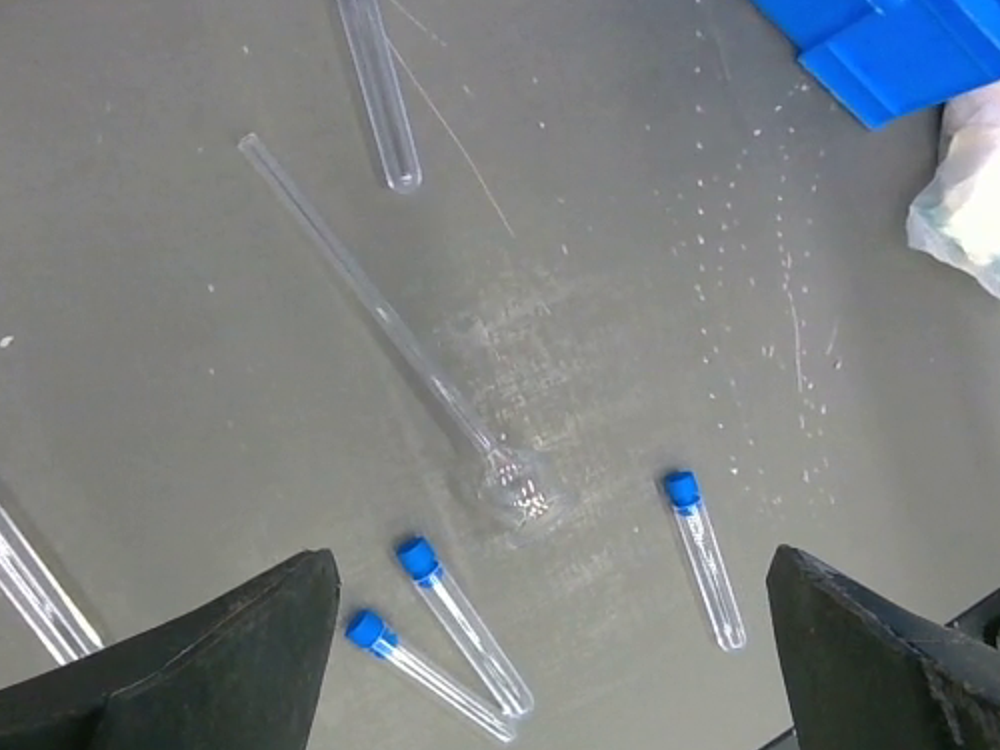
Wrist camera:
Estimate from the photo: is the small vial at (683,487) more than 20 in from the gripper's fingertips in a straight line?
no

Which side of the blue bin at (891,49) are the gripper jaws on in the image, right or left?
left

which direction does the small plastic bag at (995,213) need to be dragged to reach the small vial, right or left?
left

Would the fingertips end up beyond the small plastic bag at (995,213) if the gripper moved forward exactly 7.3 in?
no

Ignoring left and right, is the small vial up or down from the small plastic bag at (995,213) in the picture?
down

